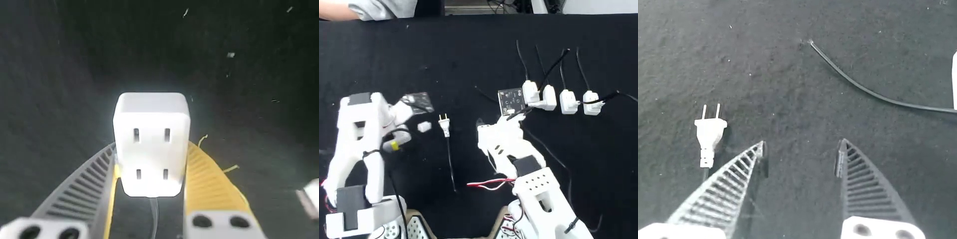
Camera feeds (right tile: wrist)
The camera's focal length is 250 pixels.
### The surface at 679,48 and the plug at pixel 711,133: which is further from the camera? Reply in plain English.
Looking at the surface at 679,48 and the plug at pixel 711,133, the one further back is the surface at 679,48.

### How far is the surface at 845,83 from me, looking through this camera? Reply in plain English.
The camera is separated from the surface at 845,83 by 8.0 inches.

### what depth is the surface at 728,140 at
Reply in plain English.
Measured from the camera, the surface at 728,140 is 8.0 inches away.

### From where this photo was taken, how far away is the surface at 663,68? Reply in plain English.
Relative to the camera, the surface at 663,68 sits at a depth of 9.6 inches.

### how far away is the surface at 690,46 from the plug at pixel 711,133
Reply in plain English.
The actual distance between the plug at pixel 711,133 and the surface at 690,46 is close to 4.2 inches.

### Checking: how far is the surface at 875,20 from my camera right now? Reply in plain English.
The photo places the surface at 875,20 at a depth of 8.6 inches.

